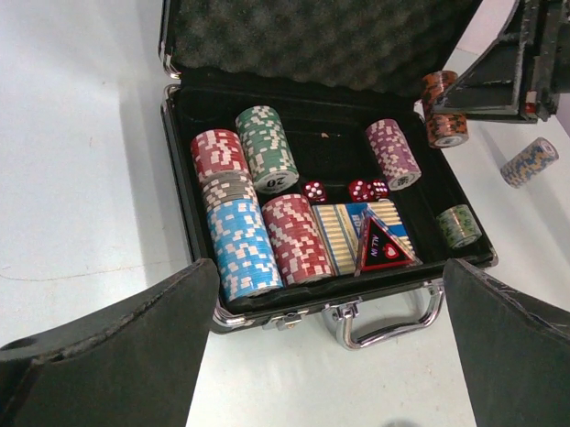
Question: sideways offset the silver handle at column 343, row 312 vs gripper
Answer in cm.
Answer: The side offset from the fingertips to the silver handle at column 343, row 312 works out to 1.0 centimetres to the right.

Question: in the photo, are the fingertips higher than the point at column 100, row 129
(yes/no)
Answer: No.

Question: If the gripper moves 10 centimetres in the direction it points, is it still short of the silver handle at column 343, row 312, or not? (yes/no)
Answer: no

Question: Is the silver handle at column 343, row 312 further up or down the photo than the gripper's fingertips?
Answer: The silver handle at column 343, row 312 is further down in the photo.

